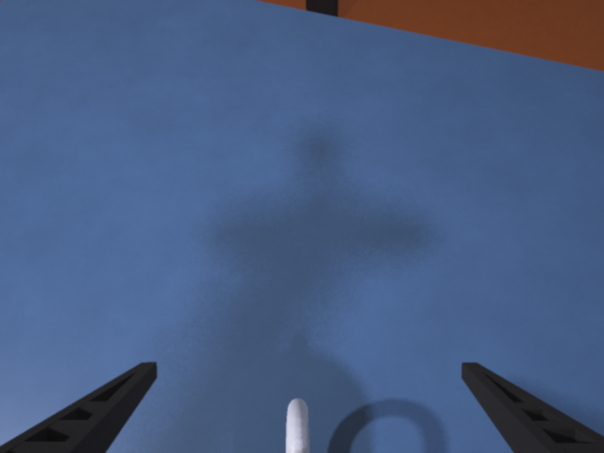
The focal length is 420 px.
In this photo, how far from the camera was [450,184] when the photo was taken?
37.0 cm

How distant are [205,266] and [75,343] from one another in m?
0.106

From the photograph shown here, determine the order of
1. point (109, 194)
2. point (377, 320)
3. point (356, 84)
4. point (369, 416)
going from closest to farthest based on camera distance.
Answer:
point (369, 416) → point (377, 320) → point (109, 194) → point (356, 84)

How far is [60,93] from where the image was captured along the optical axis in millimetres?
455

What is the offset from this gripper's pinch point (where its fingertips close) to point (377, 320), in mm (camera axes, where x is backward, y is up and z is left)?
(-174, -23, -53)

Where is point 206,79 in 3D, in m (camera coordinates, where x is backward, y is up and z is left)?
(-0.459, 0.160, 0.104)

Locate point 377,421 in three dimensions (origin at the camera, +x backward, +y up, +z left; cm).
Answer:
(-27.0, -12.5, -4.9)

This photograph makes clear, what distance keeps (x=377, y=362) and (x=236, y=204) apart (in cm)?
17.5

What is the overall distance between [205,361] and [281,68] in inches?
12.68

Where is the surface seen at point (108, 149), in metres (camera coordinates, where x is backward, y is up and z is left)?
(-0.408, 0.074, 0.187)

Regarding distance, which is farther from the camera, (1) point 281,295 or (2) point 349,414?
(1) point 281,295

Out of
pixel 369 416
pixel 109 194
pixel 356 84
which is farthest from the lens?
pixel 356 84

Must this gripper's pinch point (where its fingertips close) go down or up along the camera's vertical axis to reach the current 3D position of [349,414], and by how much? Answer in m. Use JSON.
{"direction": "down", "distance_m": 0.077}

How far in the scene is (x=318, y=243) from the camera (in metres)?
0.342

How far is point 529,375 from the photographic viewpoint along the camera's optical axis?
0.924ft

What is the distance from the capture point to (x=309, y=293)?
0.319m

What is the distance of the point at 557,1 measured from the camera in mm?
2173

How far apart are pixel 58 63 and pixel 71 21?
86 mm

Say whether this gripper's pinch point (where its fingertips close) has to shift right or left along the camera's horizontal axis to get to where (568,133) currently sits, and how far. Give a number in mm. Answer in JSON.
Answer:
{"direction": "right", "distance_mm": 250}

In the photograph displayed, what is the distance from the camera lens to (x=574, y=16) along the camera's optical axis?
6.880 ft

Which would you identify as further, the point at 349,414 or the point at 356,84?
the point at 356,84

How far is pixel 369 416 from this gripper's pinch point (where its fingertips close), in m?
0.164

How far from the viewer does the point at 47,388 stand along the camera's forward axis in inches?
11.33

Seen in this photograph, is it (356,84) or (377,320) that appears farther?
(356,84)

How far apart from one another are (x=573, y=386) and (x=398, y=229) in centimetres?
15.8

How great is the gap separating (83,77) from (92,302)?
280 mm

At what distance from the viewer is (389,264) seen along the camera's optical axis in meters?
0.330
